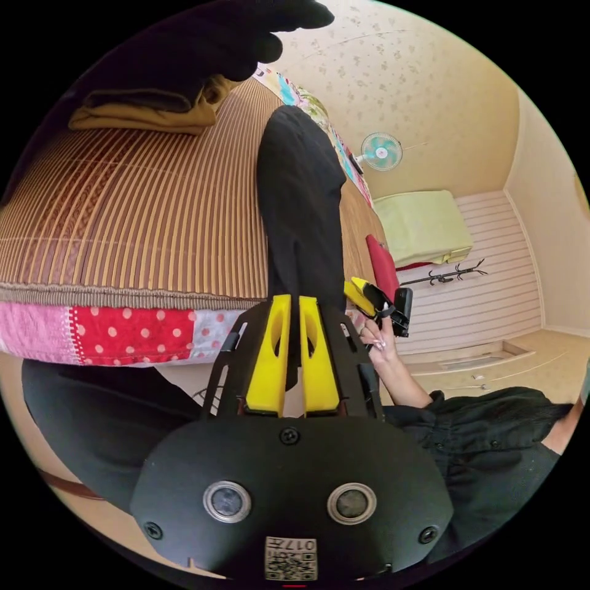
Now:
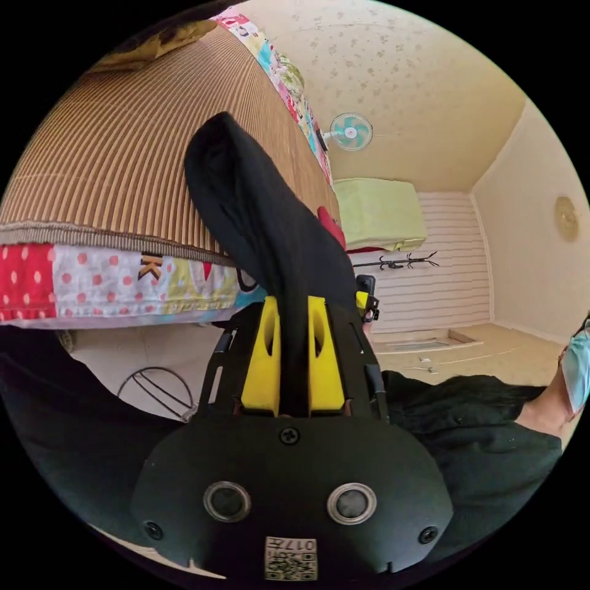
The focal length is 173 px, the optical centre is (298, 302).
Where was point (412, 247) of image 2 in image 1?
[459, 257]
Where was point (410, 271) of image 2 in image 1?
[460, 284]
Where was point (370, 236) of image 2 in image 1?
[417, 252]
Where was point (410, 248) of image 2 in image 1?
[458, 259]
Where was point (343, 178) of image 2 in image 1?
[381, 197]
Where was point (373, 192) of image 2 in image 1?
[414, 207]
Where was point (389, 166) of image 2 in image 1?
[424, 177]
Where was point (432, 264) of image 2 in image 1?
[481, 273]
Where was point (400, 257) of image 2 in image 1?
[449, 270]
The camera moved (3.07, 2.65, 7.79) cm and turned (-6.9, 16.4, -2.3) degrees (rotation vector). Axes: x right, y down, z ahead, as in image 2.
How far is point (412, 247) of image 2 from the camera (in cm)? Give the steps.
In image 1: (459, 257)
Lens distortion: too large to triangulate
Depth by eye ≈ 218.5 cm
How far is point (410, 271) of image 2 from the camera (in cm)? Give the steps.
In image 1: (460, 284)
Lens distortion: too large to triangulate
Depth by eye ≈ 230.1 cm
